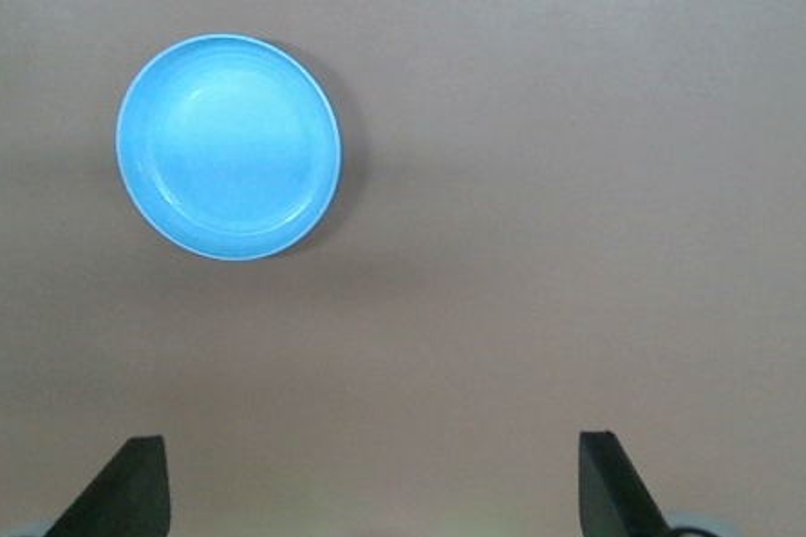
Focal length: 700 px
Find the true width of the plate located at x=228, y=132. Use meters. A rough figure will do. 0.20 meters
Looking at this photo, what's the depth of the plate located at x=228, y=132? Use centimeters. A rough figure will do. 62 centimeters
